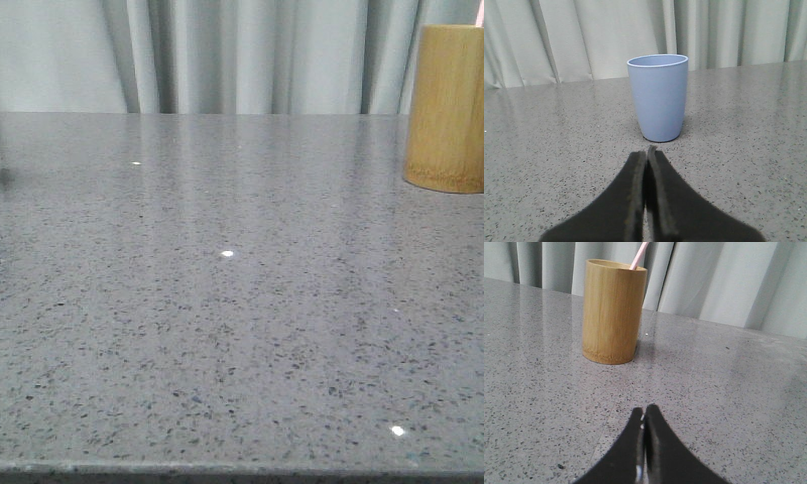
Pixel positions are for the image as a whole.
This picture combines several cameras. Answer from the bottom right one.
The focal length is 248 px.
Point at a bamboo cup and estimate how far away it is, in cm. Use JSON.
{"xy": [613, 312], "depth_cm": 31.1}
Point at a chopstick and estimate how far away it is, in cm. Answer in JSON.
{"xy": [639, 254], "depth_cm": 35.4}
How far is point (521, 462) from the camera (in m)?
0.185
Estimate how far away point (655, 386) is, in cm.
31.4
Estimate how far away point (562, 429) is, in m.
0.221
